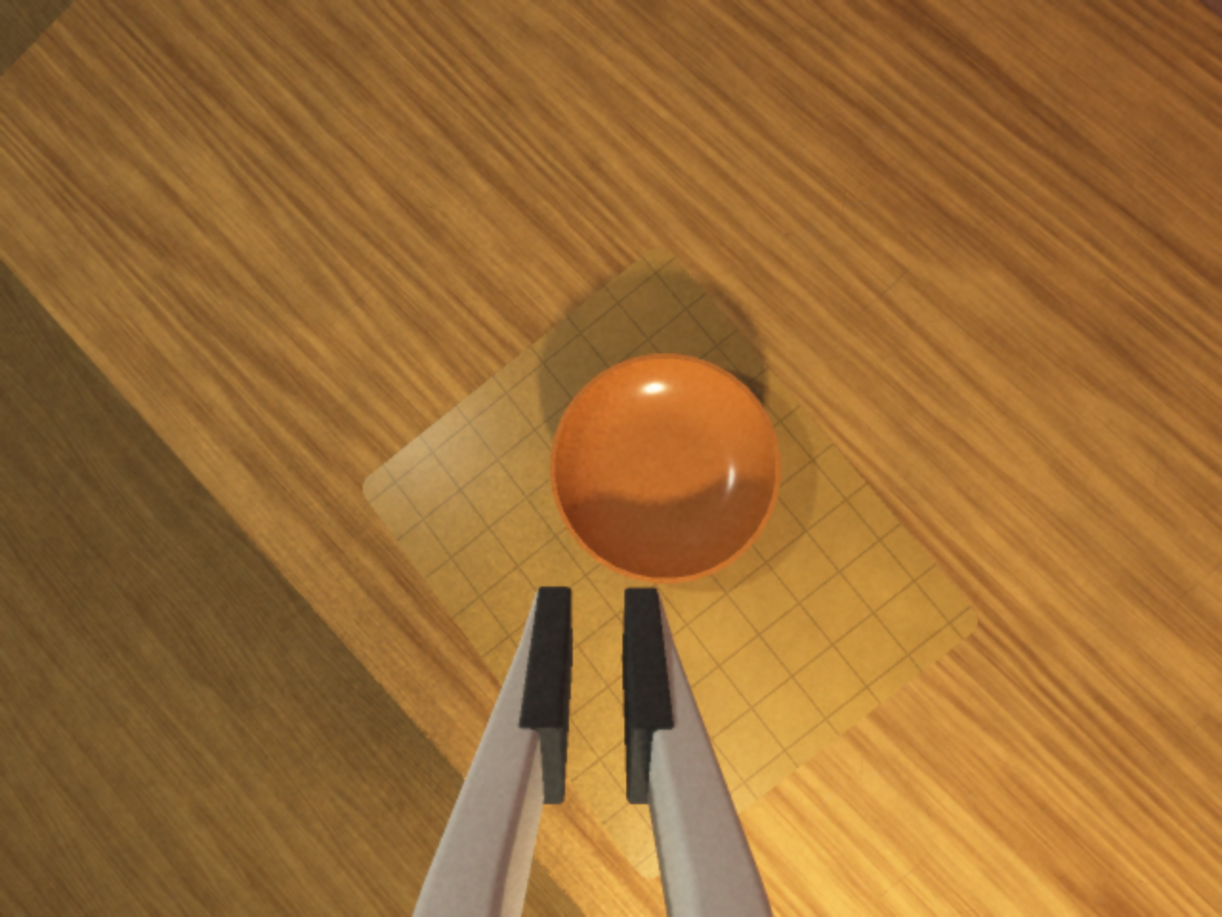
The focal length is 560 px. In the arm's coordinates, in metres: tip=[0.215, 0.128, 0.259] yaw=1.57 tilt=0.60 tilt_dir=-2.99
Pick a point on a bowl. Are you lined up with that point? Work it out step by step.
Bowl: at (665, 469)
Spot straight below the gripper: (631, 550)
Error right in the picture ≈ 0.021 m
Error up in the picture ≈ 0.049 m
Picture right, in the arm's axes = (cos(yaw), sin(yaw)) = (cos(1.57), sin(1.57)) = (0.001, 1.000)
Picture up, in the arm's axes = (-sin(yaw), cos(yaw)) = (-1.000, 0.001)
Move = error right × picture right + error up × picture up = 0.021 × (0.001, 1.000) + 0.049 × (-1.000, 0.001) = (-0.049, 0.021) m
Goal = tip + move = (0.215, 0.128) + (-0.049, 0.021) = (0.166, 0.149) m
Length of the move = √((-0.049)² + 0.021²) = 0.053 m
Lined up (within 0.02 m)? 0.053 ≥ 0.02, so no
